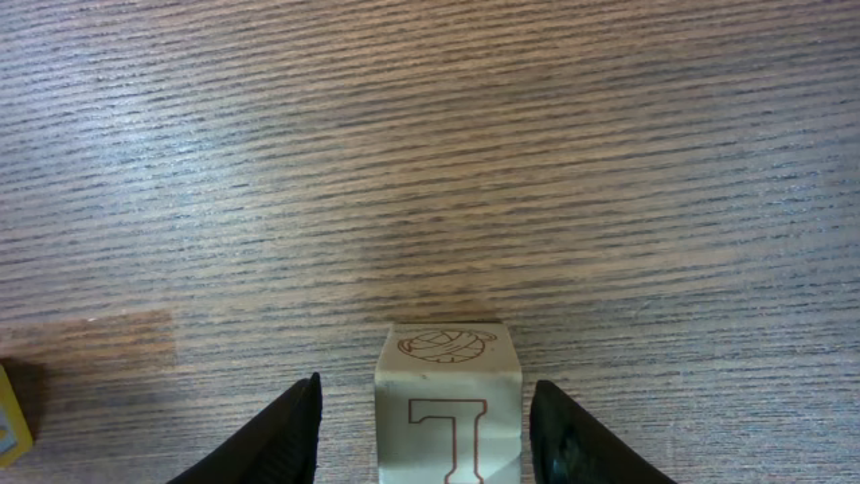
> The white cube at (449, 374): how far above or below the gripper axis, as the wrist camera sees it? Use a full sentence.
Measured in the wrist cam image, the white cube at (449, 374)'s vertical distance from the end effector's aim line is 10 millimetres up.
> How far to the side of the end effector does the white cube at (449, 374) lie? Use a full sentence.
Lining my fingers up with the white cube at (449, 374) takes a sideways move of 5 millimetres right.
